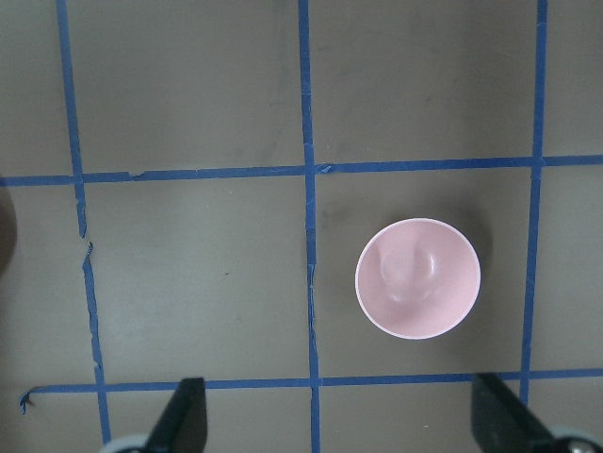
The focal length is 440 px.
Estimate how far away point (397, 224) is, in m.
0.415
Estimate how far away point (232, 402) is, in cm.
49.7
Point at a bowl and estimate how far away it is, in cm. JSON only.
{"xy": [416, 277], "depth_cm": 47.0}
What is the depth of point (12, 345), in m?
0.488
